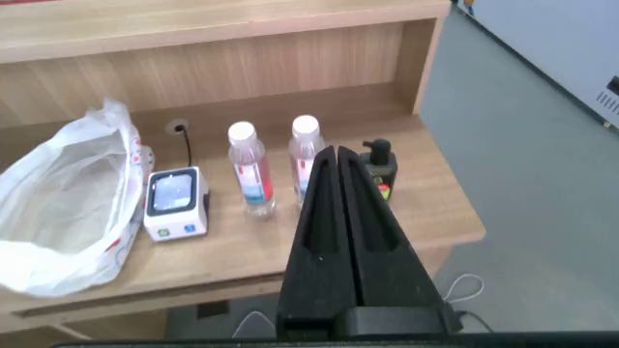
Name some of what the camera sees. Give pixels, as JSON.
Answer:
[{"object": "scanner", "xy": [176, 202]}, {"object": "pump bottle", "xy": [380, 166]}]

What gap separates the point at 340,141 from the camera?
2.289 ft

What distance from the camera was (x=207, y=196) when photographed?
58.8 centimetres

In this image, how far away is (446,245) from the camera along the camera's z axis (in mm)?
553
